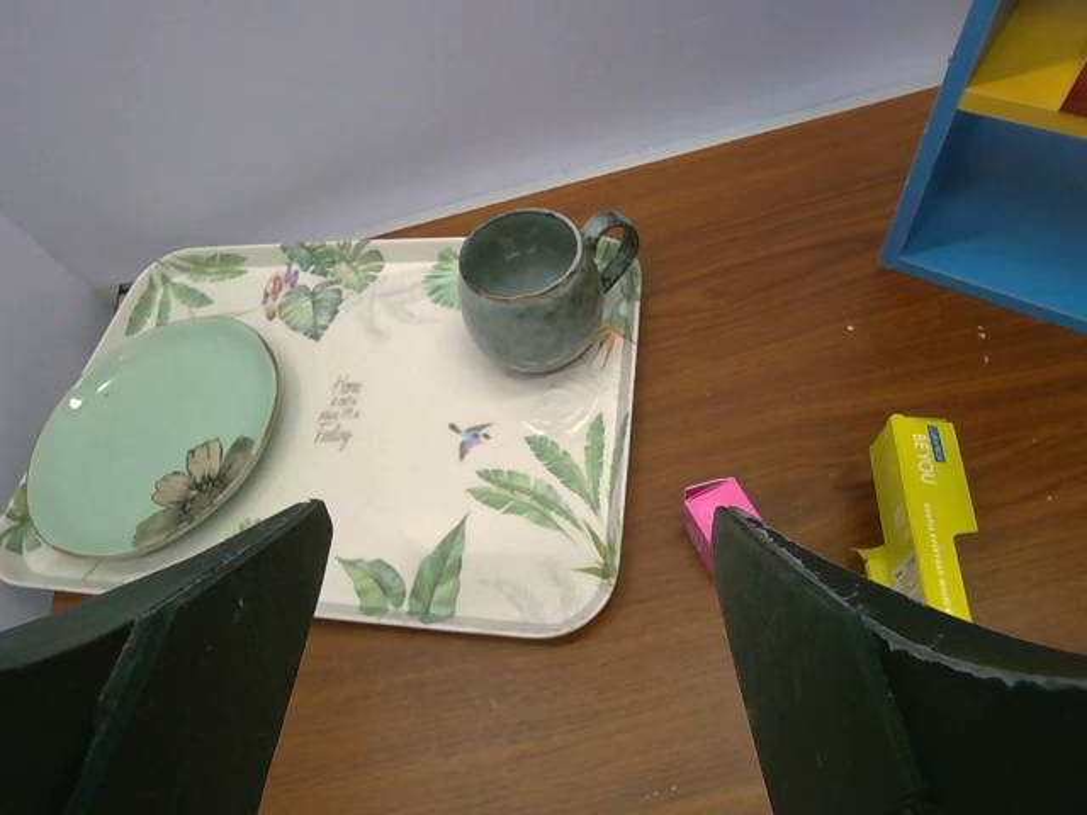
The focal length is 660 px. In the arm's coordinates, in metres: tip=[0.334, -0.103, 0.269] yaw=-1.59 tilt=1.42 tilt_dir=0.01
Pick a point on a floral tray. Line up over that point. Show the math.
Floral tray: pixel (469, 479)
Going straight down, the gripper lands at: (620, 708)
Offset right in the picture ≈ -0.091 m
Offset up in the picture ≈ 0.141 m
Picture right, in the arm's axes = (cos(yaw), sin(yaw)) = (cos(-1.59), sin(-1.59)) = (-0.019, -1.000)
Picture up, in the arm's axes = (-sin(yaw), cos(yaw)) = (1.000, -0.019)
Move = offset right × picture right + offset up × picture up = -0.091 × (-0.019, -1.000) + 0.141 × (1.000, -0.019) = (0.143, 0.088) m
Goal = tip + move = (0.334, -0.103) + (0.143, 0.088) = (0.477, -0.015) m
Distance to move = √(0.143² + 0.088²) = 0.168 m
Lined up before the move (within 0.02 m)? 0.168 ≥ 0.02, so no
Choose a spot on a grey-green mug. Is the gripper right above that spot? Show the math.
Grey-green mug: pixel (549, 297)
Going straight down, the gripper lands at: (620, 708)
Offset right in the picture ≈ -0.022 m
Offset up in the picture ≈ 0.215 m
Picture right, in the arm's axes = (cos(yaw), sin(yaw)) = (cos(-1.59), sin(-1.59)) = (-0.019, -1.000)
Picture up, in the arm's axes = (-sin(yaw), cos(yaw)) = (1.000, -0.019)
Move = offset right × picture right + offset up × picture up = -0.022 × (-0.019, -1.000) + 0.215 × (1.000, -0.019) = (0.215, 0.018) m
Goal = tip + move = (0.334, -0.103) + (0.215, 0.018) = (0.549, -0.085) m
Distance to move = √(0.215² + 0.018²) = 0.216 m
Lined up (within 0.02 m)? 0.216 ≥ 0.02, so no
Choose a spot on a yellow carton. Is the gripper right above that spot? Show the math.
Yellow carton: pixel (923, 493)
Going straight down, the gripper lands at: (620, 708)
Offset right in the picture ≈ 0.158 m
Offset up in the picture ≈ 0.080 m
Picture right, in the arm's axes = (cos(yaw), sin(yaw)) = (cos(-1.59), sin(-1.59)) = (-0.019, -1.000)
Picture up, in the arm's axes = (-sin(yaw), cos(yaw)) = (1.000, -0.019)
Move = offset right × picture right + offset up × picture up = 0.158 × (-0.019, -1.000) + 0.080 × (1.000, -0.019) = (0.077, -0.160) m
Goal = tip + move = (0.334, -0.103) + (0.077, -0.160) = (0.411, -0.263) m
Distance to move = √(0.077² + (-0.160)²) = 0.178 m
Lined up (within 0.02 m)? 0.178 ≥ 0.02, so no
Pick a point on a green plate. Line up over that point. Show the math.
Green plate: pixel (160, 432)
Going straight down, the gripper lands at: (620, 708)
Offset right in the picture ≈ -0.330 m
Offset up in the picture ≈ 0.195 m
Picture right, in the arm's axes = (cos(yaw), sin(yaw)) = (cos(-1.59), sin(-1.59)) = (-0.019, -1.000)
Picture up, in the arm's axes = (-sin(yaw), cos(yaw)) = (1.000, -0.019)
Move = offset right × picture right + offset up × picture up = -0.330 × (-0.019, -1.000) + 0.195 × (1.000, -0.019) = (0.201, 0.326) m
Goal = tip + move = (0.334, -0.103) + (0.201, 0.326) = (0.535, 0.223) m
Distance to move = √(0.201² + 0.326²) = 0.383 m
Lined up before the move (within 0.02 m)? 0.383 ≥ 0.02, so no
